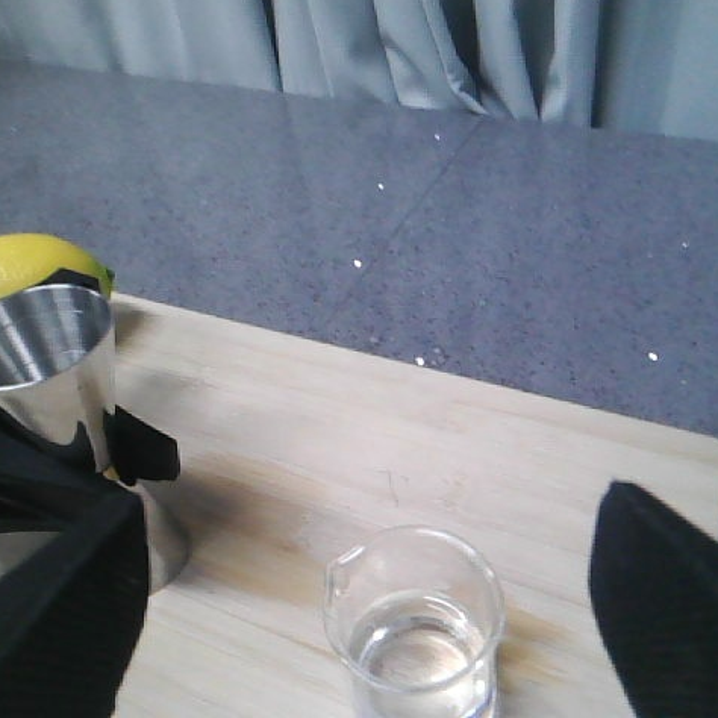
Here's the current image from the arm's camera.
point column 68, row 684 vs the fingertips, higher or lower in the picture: Lower.
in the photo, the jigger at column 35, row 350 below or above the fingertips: Above.
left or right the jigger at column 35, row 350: Left.
